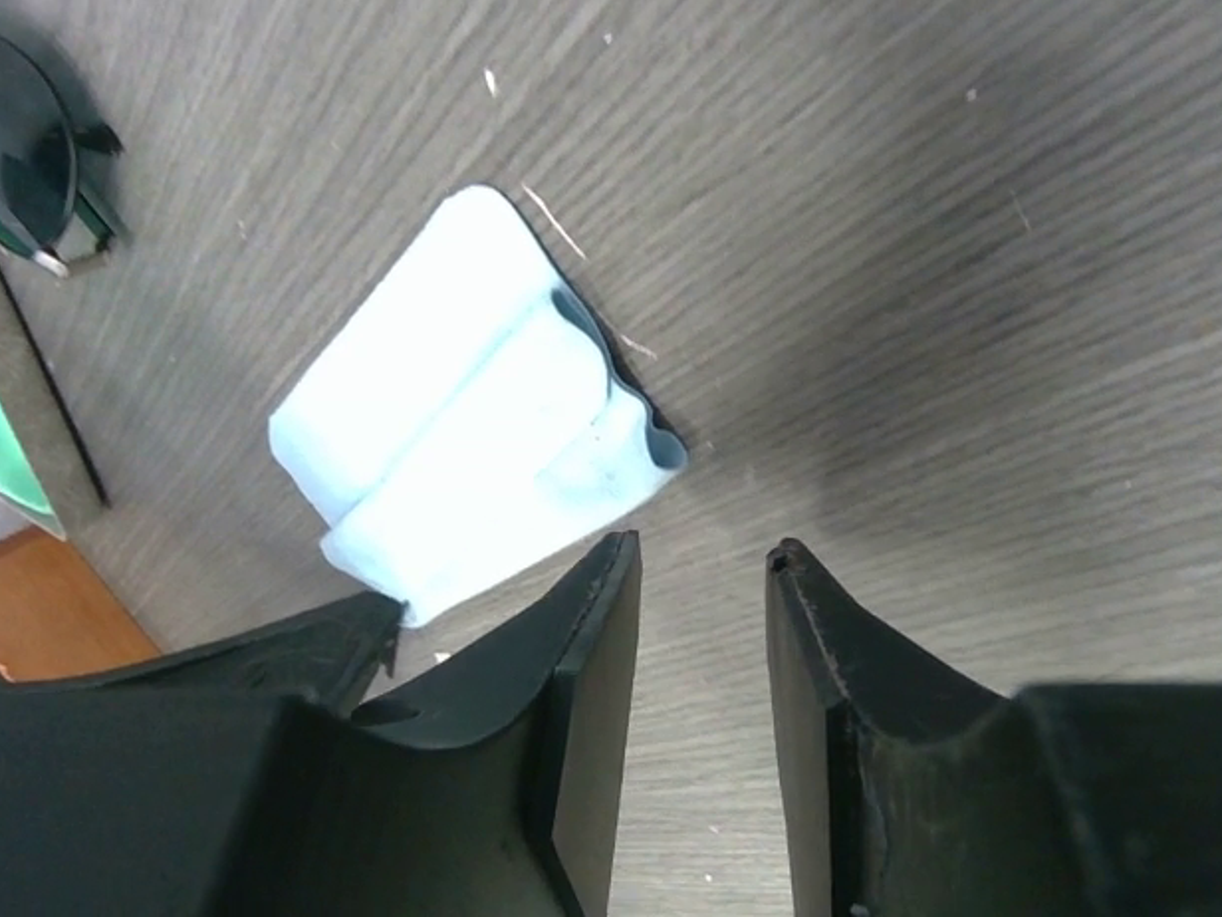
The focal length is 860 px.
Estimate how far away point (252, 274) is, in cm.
20.8
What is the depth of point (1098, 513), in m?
0.126
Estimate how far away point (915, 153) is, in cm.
11.4
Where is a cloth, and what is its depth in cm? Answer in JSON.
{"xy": [457, 431], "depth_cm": 18.9}
